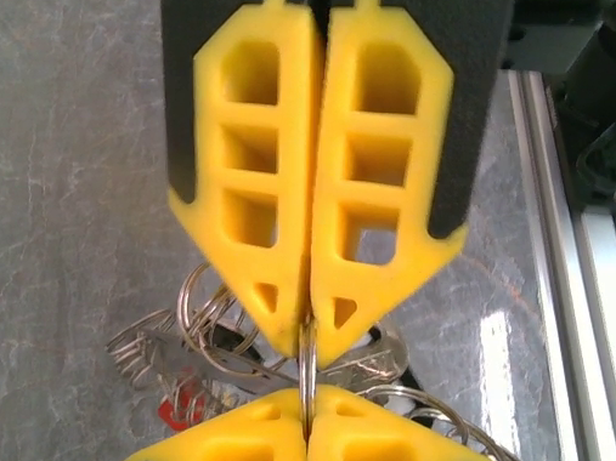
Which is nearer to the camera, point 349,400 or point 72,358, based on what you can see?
point 349,400

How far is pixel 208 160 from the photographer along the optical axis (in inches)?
3.28

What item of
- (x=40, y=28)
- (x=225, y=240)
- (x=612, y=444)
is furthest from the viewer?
(x=40, y=28)

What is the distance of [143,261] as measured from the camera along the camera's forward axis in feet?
1.04

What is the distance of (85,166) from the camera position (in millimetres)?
356

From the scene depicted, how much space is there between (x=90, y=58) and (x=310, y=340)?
420 millimetres

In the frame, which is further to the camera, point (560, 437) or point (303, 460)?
point (560, 437)

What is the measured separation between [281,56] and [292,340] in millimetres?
49

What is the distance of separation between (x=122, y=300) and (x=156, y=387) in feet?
0.20

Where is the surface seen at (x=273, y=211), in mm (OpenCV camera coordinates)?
(-7, -4, 105)

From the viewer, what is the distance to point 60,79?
403 millimetres

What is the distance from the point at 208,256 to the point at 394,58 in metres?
0.05

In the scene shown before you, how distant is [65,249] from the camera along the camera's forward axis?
1.052 ft

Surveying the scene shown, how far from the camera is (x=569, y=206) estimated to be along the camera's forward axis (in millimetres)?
347

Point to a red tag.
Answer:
(179,407)

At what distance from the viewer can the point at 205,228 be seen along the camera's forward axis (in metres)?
0.09

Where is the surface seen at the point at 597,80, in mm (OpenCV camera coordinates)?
(207, -107, 343)

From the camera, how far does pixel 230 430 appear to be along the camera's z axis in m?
0.07
